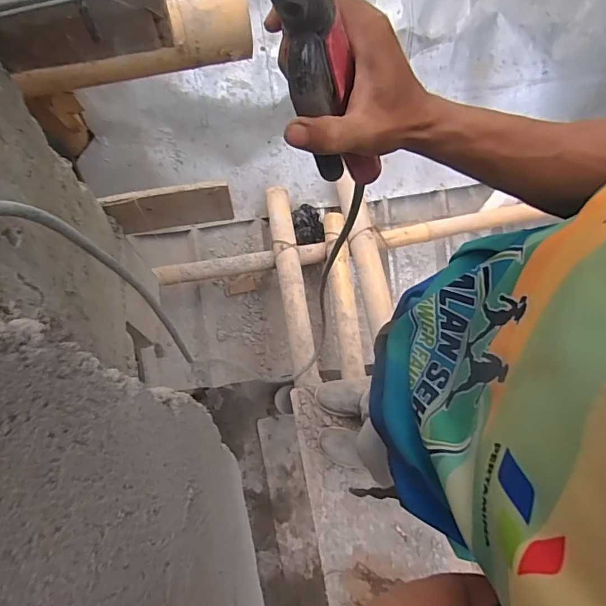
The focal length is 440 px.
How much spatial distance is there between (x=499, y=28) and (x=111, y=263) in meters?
1.763

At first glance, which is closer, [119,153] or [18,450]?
[18,450]

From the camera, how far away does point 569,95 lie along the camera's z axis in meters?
1.799

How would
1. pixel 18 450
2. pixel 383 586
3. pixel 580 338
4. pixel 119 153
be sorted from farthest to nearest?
1. pixel 119 153
2. pixel 383 586
3. pixel 580 338
4. pixel 18 450

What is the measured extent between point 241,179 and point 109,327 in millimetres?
1216

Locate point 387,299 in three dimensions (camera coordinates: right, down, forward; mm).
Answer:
(288, -14, 1590)

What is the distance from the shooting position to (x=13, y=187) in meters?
0.359

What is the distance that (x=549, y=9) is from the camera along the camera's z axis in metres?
1.674

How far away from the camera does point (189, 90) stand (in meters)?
1.412

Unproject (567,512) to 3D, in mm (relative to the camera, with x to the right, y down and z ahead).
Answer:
(106, 85, 193)

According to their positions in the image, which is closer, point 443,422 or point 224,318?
point 443,422

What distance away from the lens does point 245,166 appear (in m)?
1.654

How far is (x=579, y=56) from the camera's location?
175.2 cm

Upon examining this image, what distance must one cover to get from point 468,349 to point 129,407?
27.1cm

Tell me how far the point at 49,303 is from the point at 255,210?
1428mm

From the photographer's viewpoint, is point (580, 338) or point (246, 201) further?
point (246, 201)

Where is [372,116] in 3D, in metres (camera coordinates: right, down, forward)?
(0.042, -0.118, 0.283)

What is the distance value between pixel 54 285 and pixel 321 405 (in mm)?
1086

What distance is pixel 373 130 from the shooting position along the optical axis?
28.3cm

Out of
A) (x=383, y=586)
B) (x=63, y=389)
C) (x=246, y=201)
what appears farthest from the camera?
(x=246, y=201)

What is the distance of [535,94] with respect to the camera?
177.3cm

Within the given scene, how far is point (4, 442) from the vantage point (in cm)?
8.8

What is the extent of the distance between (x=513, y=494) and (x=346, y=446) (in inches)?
45.58
